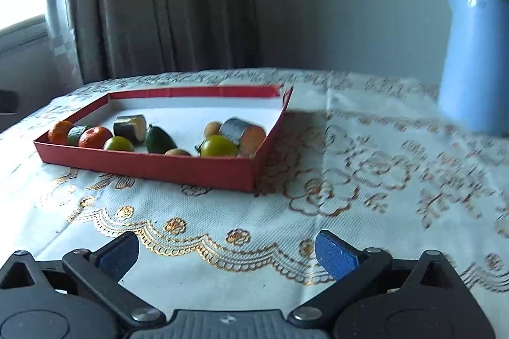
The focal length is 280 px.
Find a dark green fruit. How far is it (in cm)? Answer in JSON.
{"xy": [159, 141], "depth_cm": 27.1}
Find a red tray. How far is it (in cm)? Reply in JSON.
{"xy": [192, 108], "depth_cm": 41.3}
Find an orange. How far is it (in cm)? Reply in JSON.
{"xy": [57, 134], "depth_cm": 32.7}
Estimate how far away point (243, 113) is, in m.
0.37
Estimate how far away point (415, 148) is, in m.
0.27
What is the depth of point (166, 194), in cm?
24.7
